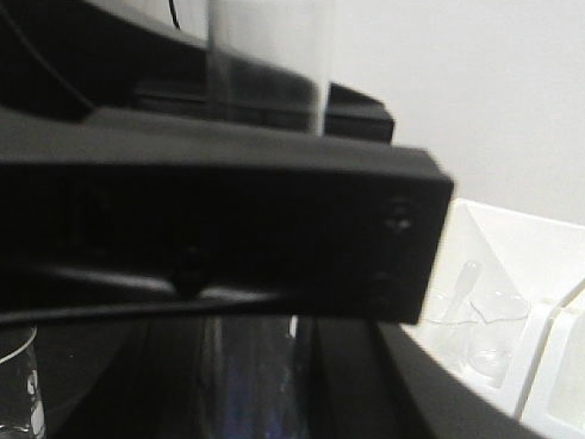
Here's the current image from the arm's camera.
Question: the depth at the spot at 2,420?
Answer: The spot at 2,420 sits about 0.40 metres away.

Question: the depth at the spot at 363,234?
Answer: The spot at 363,234 sits about 0.07 metres away.

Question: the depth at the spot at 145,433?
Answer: The spot at 145,433 sits about 0.08 metres away.

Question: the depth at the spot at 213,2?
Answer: The spot at 213,2 sits about 0.08 metres away.

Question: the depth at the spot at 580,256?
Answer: The spot at 580,256 sits about 0.57 metres away.

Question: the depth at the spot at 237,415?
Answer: The spot at 237,415 sits about 0.10 metres away.

